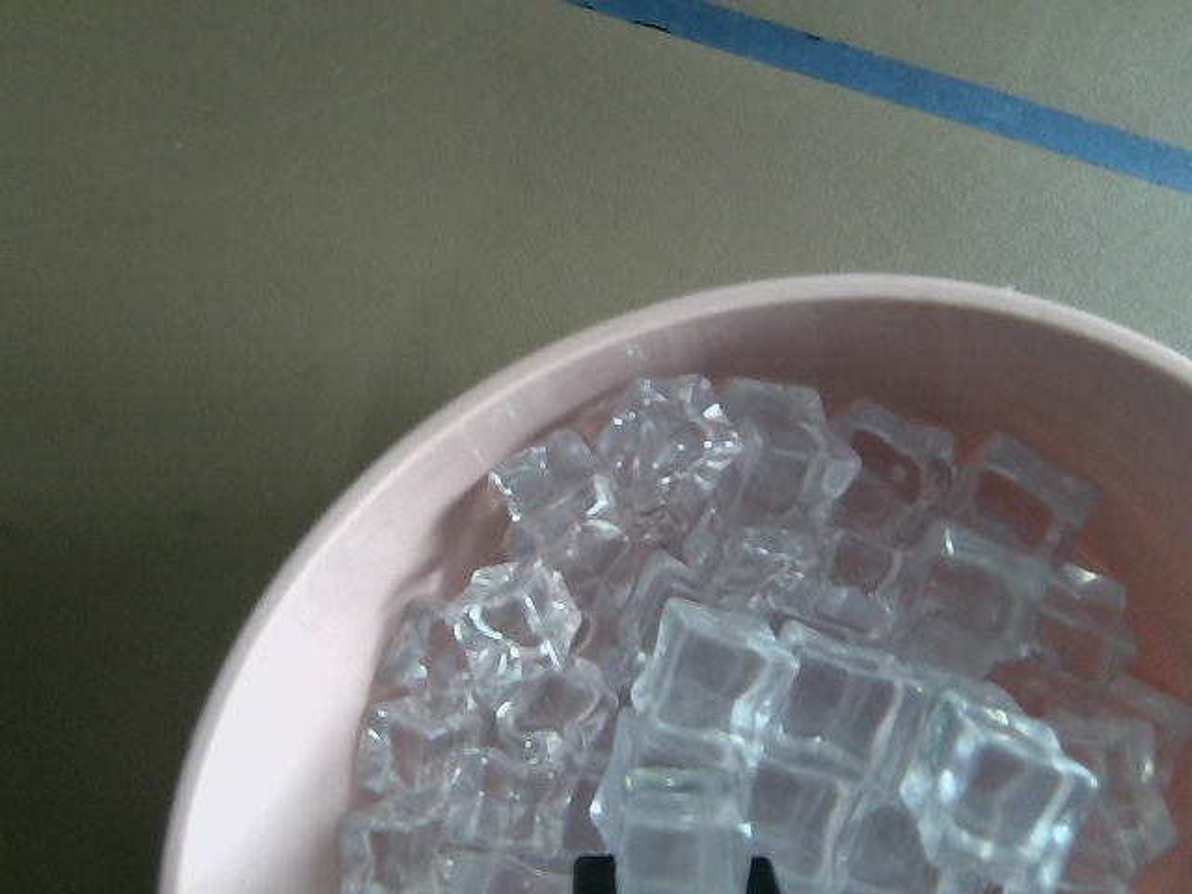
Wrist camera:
[request] Which half of a mirrored copy of this photo contains the part of the pink bowl located at (971, 358), right or left? Return JSON.
[reply] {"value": "left"}
[request] Suppose another picture is butted against this photo's right edge. Is the pink bowl located at (971, 358) nearer that shared border than the opposite edge? Return JSON.
[reply] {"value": "yes"}
